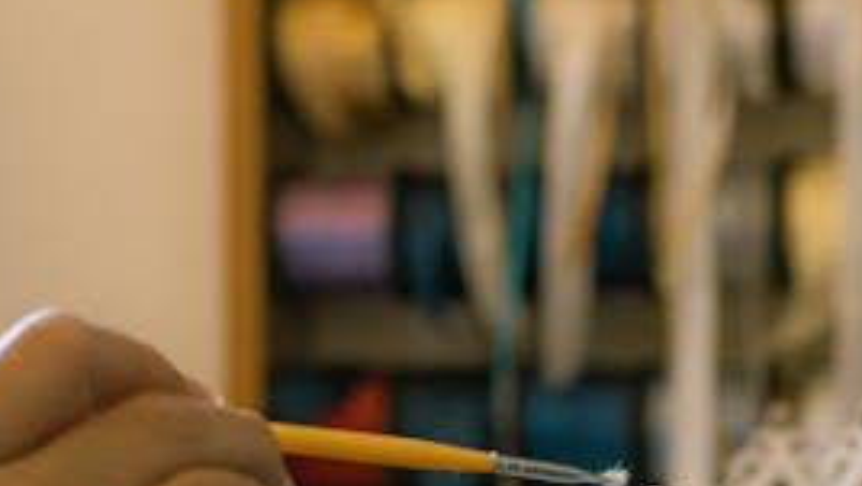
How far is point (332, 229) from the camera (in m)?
2.580
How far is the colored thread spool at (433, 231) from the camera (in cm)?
256.2
